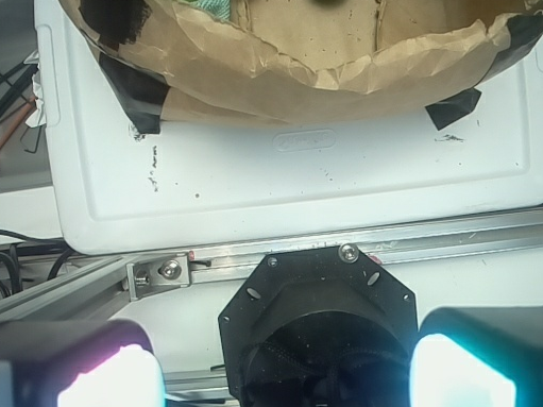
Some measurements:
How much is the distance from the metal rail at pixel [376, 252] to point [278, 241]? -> Close to 7.8 centimetres.
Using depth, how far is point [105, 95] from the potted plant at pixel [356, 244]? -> This image doesn't seem to have a potted plant in it.
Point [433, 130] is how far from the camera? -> Point [433, 130] sits about 27.6 centimetres away.
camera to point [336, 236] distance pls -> I'd estimate 27.5 centimetres.
